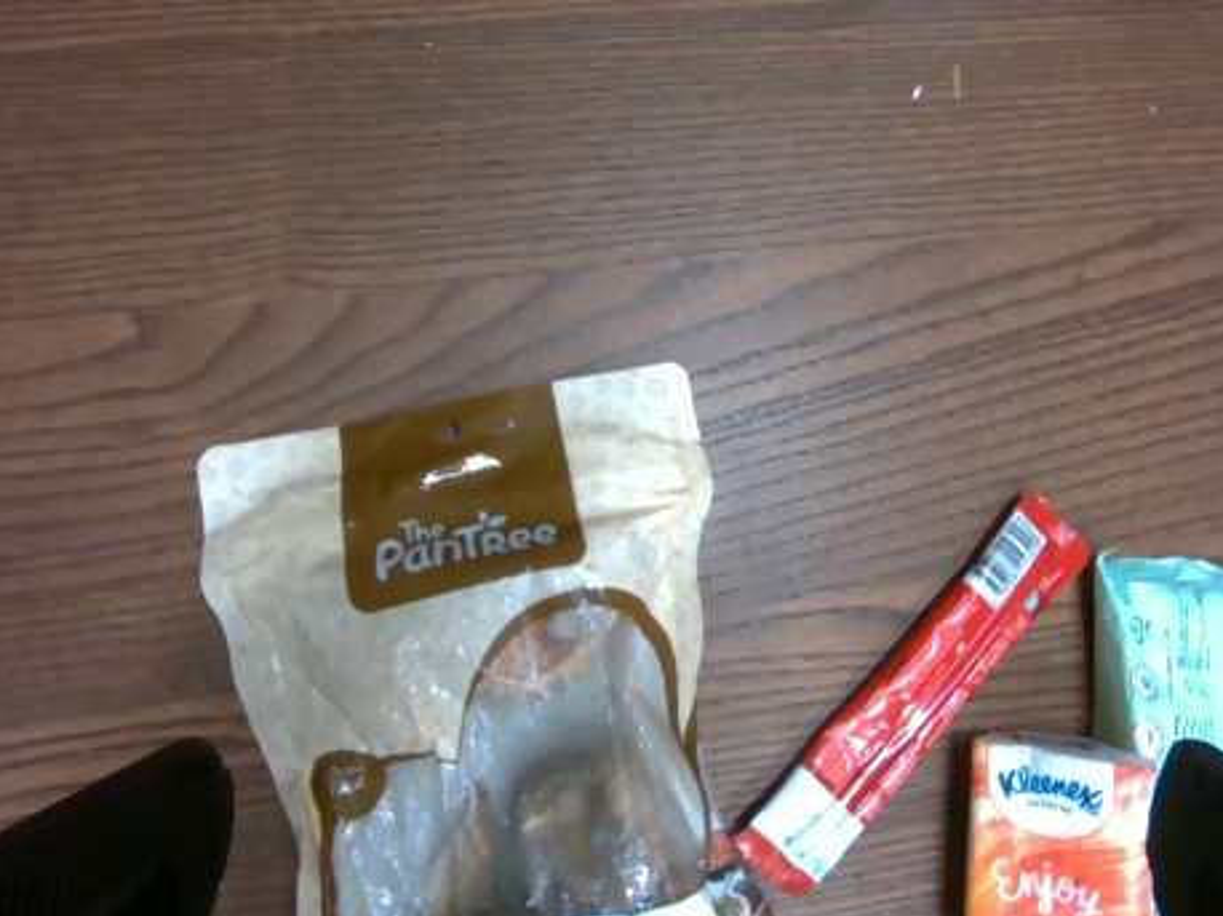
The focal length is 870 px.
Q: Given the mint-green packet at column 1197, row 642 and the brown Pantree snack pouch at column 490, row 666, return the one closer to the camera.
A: The brown Pantree snack pouch
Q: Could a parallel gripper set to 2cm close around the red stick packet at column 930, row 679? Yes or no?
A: No
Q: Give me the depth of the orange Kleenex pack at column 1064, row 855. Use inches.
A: Roughly 10.5in
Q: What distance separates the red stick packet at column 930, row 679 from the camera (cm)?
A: Roughly 29.1cm
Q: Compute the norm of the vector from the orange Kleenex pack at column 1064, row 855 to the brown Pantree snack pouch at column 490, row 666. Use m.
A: Roughly 0.185m
